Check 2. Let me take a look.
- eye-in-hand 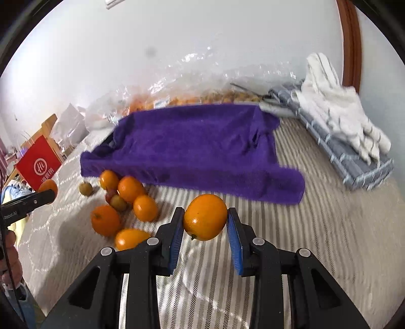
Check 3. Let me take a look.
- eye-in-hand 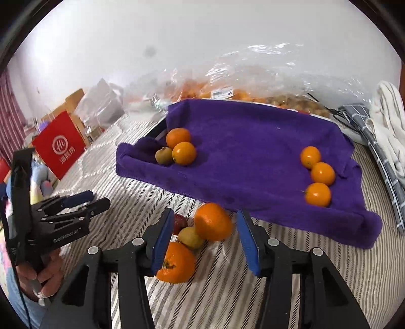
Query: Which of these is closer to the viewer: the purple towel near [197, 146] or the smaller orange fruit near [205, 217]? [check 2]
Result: That would be the smaller orange fruit.
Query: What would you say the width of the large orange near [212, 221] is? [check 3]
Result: roughly 34mm
